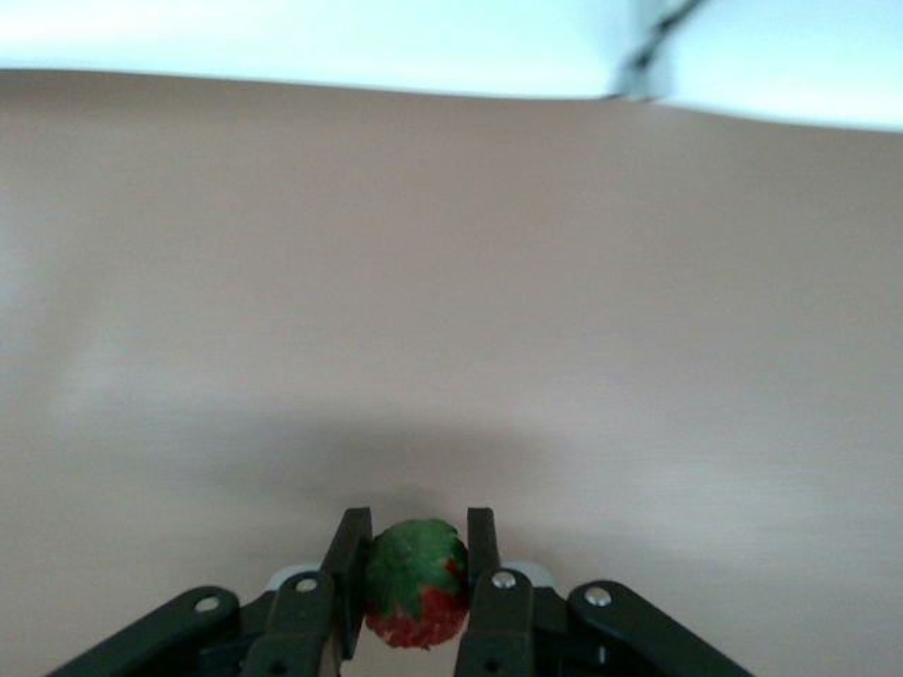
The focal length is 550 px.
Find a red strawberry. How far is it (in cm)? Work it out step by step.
Position in the image: (418, 557)
Endpoints: (416, 521), (416, 646)
Size in pixels = 646 - 521 = 125 px
Actual size ≈ 3.1 cm
Distance from the camera = focal length × actual size / size in pixels = 550 × 3.1 / 125 = 13.6 cm
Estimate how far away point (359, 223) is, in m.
0.25
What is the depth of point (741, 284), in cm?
22.1
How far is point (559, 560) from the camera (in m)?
0.20
